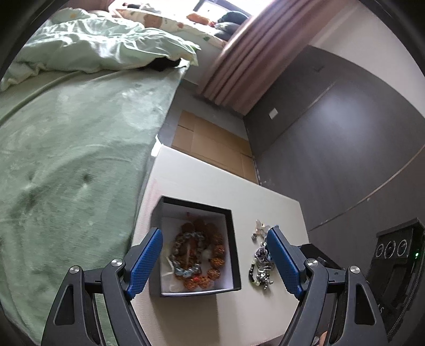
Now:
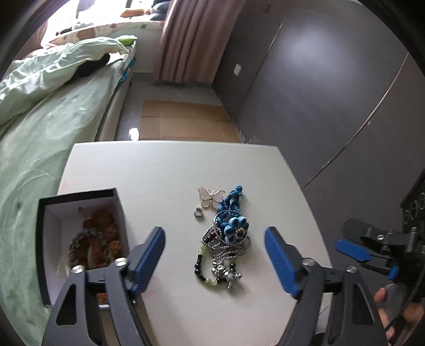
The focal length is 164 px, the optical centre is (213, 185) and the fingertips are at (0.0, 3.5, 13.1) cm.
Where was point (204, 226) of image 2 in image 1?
[256, 246]
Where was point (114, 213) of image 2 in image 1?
[216, 224]
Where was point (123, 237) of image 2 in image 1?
[228, 243]
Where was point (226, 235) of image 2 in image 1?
[270, 255]
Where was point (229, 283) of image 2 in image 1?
[265, 286]
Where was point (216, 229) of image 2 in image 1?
[264, 250]
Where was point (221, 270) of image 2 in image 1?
[263, 276]
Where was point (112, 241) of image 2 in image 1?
[218, 245]
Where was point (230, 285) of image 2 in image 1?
[266, 287]
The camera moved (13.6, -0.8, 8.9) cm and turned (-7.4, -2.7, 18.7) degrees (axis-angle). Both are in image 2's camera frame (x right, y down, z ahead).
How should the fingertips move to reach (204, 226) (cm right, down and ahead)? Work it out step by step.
Match in image 1: (256, 246)
Lens distortion: too large to triangulate
Depth ≈ 21.2 cm
Right of the camera ≈ -1.3 cm
Down from the camera ≈ 5.4 cm
Offset = (right, down, depth) - fingertips = (-1.3, 5.4, 21.2) - (0.0, 3.5, 13.1) = (-1.3, 1.9, 8.1) cm
Between the fingers? no
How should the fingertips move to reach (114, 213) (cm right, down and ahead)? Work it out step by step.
Match in image 1: (216, 224)
Lens distortion: too large to triangulate
Depth ≈ 15.1 cm
Right of the camera ≈ -10.7 cm
Down from the camera ≈ 3.0 cm
Offset = (right, down, depth) - fingertips = (-10.7, 3.0, 15.1) - (0.0, 3.5, 13.1) = (-10.7, -0.5, 2.0) cm
Between the fingers? no
